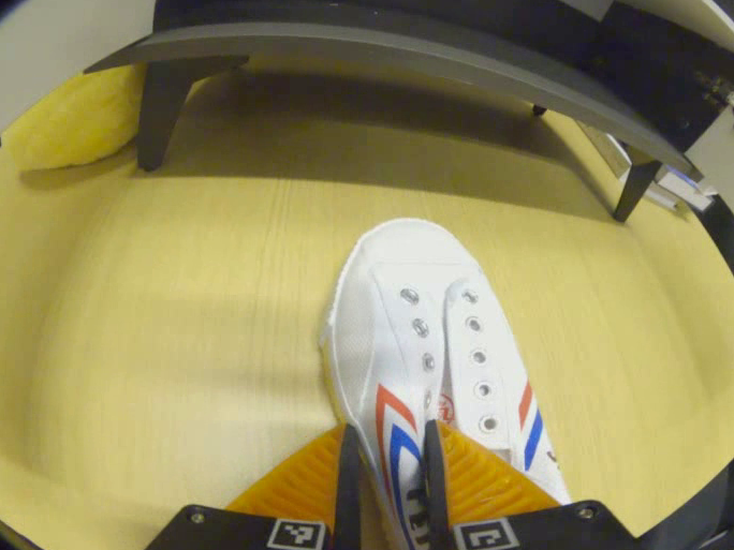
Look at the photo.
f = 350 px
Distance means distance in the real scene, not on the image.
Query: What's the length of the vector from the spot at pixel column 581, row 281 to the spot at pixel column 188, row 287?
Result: 27.6 cm
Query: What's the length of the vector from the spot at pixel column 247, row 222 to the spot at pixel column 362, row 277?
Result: 8.9 cm
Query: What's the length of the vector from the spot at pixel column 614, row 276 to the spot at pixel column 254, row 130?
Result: 34.5 cm
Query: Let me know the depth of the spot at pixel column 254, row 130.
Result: 25.4 cm
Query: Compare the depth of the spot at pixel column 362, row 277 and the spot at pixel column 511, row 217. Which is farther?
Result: the spot at pixel column 511, row 217
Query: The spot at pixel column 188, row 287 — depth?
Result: 17.2 cm
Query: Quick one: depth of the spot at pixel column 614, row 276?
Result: 24.9 cm
